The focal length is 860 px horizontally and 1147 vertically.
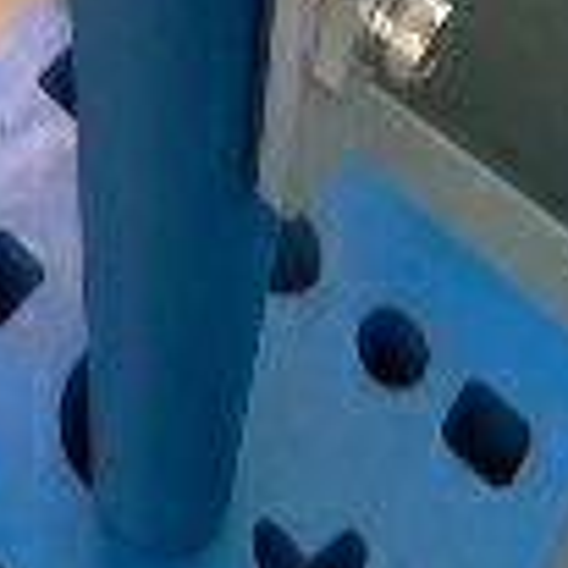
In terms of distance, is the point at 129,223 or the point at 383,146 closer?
the point at 129,223

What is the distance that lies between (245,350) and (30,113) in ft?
0.516

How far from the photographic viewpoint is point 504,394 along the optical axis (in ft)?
0.896

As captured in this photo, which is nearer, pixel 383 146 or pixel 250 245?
pixel 250 245

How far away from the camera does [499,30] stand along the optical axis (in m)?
0.352

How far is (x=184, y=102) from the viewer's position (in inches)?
4.67

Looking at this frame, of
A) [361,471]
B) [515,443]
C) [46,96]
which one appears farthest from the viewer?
[46,96]

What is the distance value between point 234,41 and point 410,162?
0.268 meters

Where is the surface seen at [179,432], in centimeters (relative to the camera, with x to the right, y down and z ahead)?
(-2.2, 2.3, 17.5)

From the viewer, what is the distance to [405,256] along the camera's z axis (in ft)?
0.950

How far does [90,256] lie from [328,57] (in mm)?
61

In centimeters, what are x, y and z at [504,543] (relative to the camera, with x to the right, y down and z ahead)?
(6.0, 5.3, 25.1)

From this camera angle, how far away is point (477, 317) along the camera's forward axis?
0.284 metres

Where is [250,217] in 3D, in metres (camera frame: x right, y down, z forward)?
(-0.006, -0.008, 0.140)

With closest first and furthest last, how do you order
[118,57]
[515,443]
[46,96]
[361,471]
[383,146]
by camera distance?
[118,57] → [361,471] → [515,443] → [46,96] → [383,146]

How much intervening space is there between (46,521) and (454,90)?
225 mm

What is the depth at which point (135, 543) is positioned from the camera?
227 mm

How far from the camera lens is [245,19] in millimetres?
112

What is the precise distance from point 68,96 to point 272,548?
150mm

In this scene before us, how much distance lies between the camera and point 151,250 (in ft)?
0.457

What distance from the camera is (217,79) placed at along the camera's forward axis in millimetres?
117

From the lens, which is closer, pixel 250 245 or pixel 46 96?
pixel 250 245
